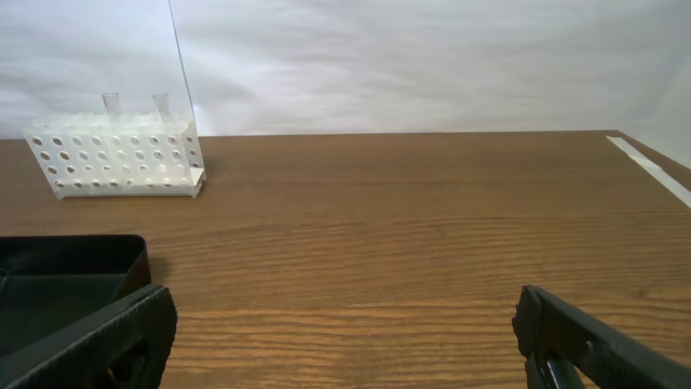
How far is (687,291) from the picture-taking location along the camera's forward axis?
13.05 inches

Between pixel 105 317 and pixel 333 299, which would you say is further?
pixel 333 299

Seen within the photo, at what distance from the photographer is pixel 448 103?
0.61m

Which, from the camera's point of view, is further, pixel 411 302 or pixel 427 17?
pixel 427 17

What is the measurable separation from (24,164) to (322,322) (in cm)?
54.3

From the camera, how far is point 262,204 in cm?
44.9

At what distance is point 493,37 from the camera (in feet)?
1.83

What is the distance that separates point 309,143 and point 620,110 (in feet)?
1.86

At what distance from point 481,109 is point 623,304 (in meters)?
0.40

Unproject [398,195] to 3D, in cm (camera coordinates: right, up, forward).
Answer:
(7.3, 0.4, 47.1)

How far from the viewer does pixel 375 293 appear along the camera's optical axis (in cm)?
32.8

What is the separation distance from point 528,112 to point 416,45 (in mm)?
245

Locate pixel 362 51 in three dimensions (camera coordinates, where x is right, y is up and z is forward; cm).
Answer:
(3.0, 23.4, 56.4)

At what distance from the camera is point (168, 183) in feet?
1.50

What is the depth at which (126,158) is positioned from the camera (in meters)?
0.44

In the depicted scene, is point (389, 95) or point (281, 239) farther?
point (389, 95)

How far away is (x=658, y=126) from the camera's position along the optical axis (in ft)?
2.13
